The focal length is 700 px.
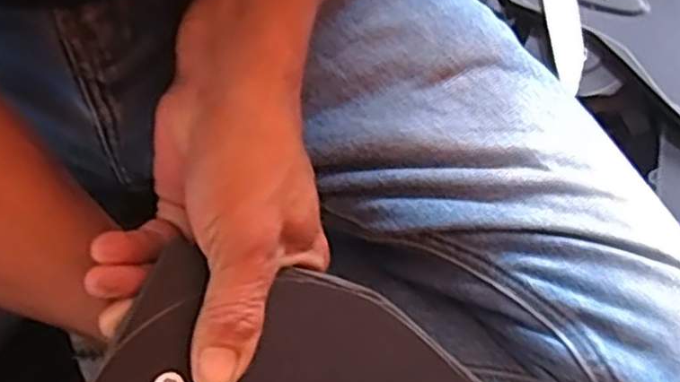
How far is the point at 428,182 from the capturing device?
0.35 m

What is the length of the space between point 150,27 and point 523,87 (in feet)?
0.62

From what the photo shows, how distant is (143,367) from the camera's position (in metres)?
0.27

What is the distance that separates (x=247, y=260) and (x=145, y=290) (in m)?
0.04

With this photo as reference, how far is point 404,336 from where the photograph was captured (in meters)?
0.30

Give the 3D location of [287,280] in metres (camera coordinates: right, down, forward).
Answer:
(-0.019, 0.036, 0.285)

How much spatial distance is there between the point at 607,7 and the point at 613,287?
230 millimetres

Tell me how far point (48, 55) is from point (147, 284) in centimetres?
17.4

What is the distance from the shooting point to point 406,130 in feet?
1.18

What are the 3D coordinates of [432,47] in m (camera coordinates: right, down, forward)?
(0.051, -0.076, 0.375)

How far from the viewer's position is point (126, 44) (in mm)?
379

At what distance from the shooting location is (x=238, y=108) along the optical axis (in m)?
0.28

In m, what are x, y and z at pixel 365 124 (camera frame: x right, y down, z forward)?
(0.015, -0.034, 0.369)

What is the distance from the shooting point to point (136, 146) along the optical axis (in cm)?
40.0

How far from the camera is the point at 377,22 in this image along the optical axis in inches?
15.15

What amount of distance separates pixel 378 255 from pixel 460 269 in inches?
2.17

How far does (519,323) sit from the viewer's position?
31.9 centimetres
